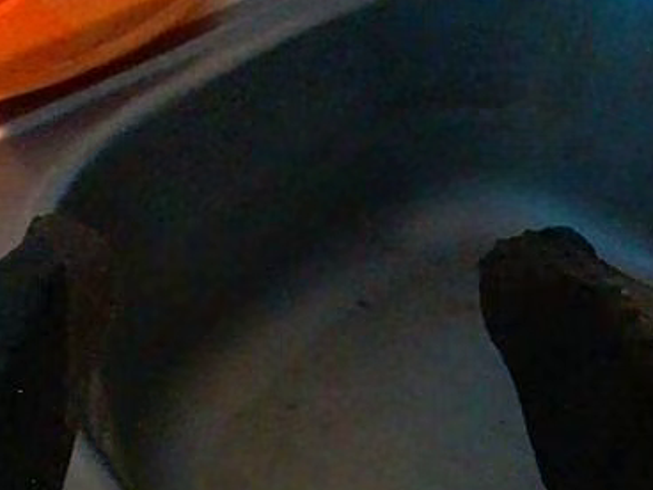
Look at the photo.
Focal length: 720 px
Please verify whether the lens is less than 38 cm from the surface at (114, 141). (yes/no)
Yes.

What's the distance from my viewpoint to the surface at (284, 22)?
31.2 cm.

depth from camera for the surface at (645, 100)
37.3 cm.

I'm wondering how far the surface at (185, 444) is from the surface at (439, 237).
18.5 cm.

hey which is further back, the surface at (238, 471) or the surface at (439, 237)
The surface at (439, 237).

How far off is the surface at (91, 350) from whoever took this picture?
9.0 cm.

How far does the camera sit from the surface at (185, 444)?
33.5 cm.

